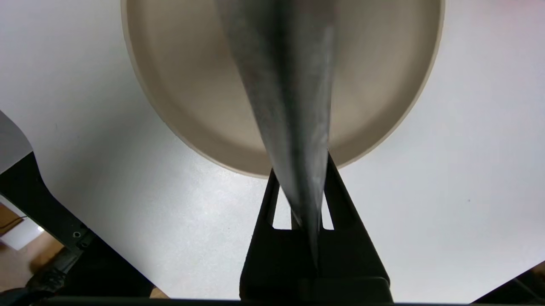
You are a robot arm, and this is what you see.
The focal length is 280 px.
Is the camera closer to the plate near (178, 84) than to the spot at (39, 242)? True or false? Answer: True.
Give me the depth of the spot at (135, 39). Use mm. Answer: 174 mm.
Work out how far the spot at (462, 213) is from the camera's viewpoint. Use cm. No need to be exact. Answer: 32 cm.
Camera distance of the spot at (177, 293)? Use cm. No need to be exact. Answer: 28 cm.
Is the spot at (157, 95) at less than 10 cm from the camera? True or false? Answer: False.
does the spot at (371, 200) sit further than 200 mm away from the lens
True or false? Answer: True.
